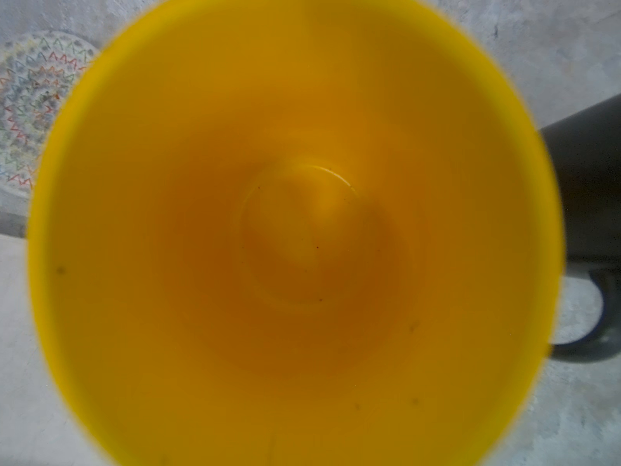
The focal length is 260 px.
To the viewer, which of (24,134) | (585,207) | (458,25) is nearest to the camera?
(585,207)

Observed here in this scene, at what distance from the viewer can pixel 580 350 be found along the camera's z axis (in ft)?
0.407

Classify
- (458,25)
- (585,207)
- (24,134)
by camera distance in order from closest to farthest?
(585,207)
(24,134)
(458,25)

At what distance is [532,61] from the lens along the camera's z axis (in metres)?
0.211

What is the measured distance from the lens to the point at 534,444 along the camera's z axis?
0.205 m

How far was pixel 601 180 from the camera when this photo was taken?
0.108m

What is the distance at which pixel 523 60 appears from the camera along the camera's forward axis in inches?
8.29

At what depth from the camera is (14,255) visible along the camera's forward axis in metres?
0.161

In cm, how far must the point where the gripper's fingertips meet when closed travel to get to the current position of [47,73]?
23.6

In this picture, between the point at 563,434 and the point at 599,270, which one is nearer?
the point at 599,270

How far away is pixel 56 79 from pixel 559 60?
0.364 m

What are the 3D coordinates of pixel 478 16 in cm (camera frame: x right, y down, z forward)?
(12.7, -15.4, 20.7)

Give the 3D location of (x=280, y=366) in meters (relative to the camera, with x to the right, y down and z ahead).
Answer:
(-0.011, 0.042, 0.088)

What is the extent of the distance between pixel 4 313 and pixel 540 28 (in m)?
0.430

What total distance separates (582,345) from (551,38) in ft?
0.709

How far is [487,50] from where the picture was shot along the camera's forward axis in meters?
0.207

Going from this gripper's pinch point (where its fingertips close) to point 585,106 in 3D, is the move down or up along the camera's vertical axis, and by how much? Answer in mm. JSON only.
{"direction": "up", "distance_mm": 141}

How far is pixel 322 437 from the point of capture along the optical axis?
63 millimetres

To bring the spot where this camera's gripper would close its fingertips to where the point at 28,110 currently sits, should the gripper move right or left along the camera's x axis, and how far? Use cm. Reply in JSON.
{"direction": "left", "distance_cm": 18.0}

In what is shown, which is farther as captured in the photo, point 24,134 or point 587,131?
point 24,134

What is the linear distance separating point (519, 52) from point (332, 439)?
0.275 metres

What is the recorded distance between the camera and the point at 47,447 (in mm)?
161

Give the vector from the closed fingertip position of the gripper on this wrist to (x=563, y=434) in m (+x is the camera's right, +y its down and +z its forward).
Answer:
(0.194, 0.089, 0.113)

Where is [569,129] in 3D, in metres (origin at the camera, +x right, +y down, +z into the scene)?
(0.118, -0.044, 0.128)

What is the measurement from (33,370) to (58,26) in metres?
0.222

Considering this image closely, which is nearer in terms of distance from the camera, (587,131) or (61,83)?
(587,131)

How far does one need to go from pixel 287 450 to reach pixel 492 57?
26.7cm
